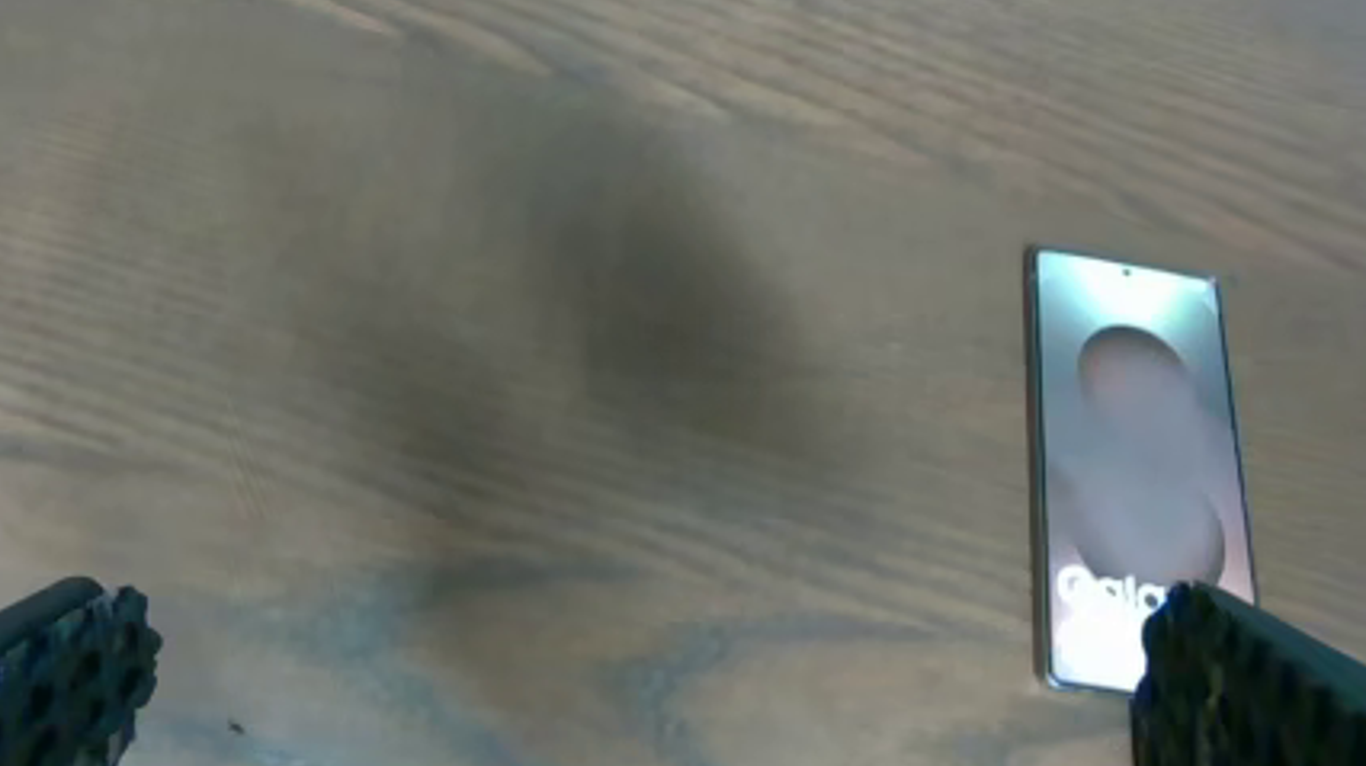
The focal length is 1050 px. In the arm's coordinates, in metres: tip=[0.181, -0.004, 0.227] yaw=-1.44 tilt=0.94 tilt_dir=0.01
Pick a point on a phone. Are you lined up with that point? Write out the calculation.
Phone: pixel (1139, 520)
Where the gripper would land, going straight down: (503, 754)
Offset right in the picture ≈ 0.219 m
Offset up in the picture ≈ 0.079 m
Picture right, in the arm's axes = (cos(yaw), sin(yaw)) = (cos(-1.44), sin(-1.44)) = (0.130, -0.991)
Picture up, in the arm's axes = (-sin(yaw), cos(yaw)) = (0.991, 0.130)
Move = offset right × picture right + offset up × picture up = 0.219 × (0.130, -0.991) + 0.079 × (0.991, 0.130) = (0.107, -0.207) m
Goal = tip + move = (0.181, -0.004) + (0.107, -0.207) = (0.288, -0.211) m
Length of the move = √(0.107² + (-0.207)²) = 0.233 m
Lined up (within 0.02 m)? 0.233 ≥ 0.02, so no
